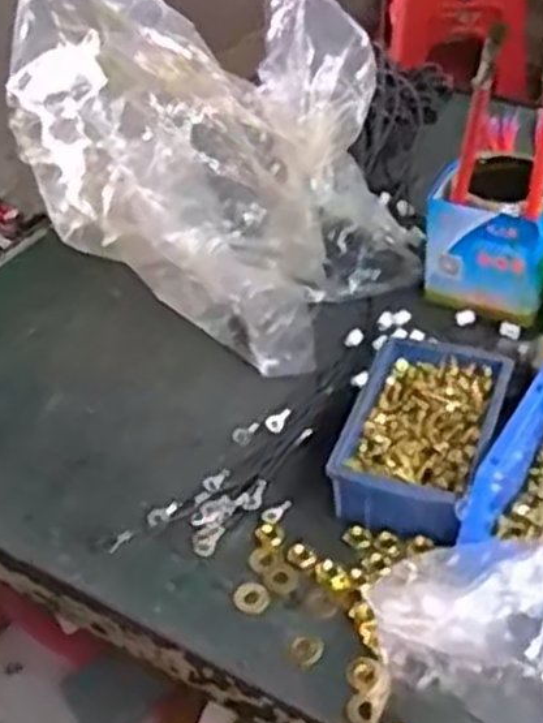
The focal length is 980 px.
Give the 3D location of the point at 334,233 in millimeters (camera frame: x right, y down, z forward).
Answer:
(54, -111, 842)

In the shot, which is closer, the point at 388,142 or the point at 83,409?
the point at 83,409

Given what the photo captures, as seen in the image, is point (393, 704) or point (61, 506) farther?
point (61, 506)

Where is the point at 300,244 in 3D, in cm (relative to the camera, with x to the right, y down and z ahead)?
(2.5, -10.0, 82.5)

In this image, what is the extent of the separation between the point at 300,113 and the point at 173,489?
1.265 ft

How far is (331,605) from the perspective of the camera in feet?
1.979

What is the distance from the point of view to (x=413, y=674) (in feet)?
1.809

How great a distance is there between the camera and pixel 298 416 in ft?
2.371

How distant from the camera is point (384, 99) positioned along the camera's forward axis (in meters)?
0.963

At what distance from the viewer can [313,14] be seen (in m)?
0.869

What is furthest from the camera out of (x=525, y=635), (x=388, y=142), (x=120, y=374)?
(x=388, y=142)

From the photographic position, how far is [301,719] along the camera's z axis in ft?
1.810

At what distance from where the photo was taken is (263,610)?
24.00 inches

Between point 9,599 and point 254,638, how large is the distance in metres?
0.558

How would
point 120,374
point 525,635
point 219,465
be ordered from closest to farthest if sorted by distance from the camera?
point 525,635 < point 219,465 < point 120,374

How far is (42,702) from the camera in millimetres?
1012

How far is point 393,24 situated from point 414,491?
172.9cm

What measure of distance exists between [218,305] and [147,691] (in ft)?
1.435

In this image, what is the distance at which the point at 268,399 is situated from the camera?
2.436ft

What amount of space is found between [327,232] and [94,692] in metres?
0.524

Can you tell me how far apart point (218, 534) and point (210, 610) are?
0.166 ft

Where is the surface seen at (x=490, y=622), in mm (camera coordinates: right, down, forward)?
(115, 136, 523)

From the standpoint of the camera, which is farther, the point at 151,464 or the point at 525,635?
the point at 151,464
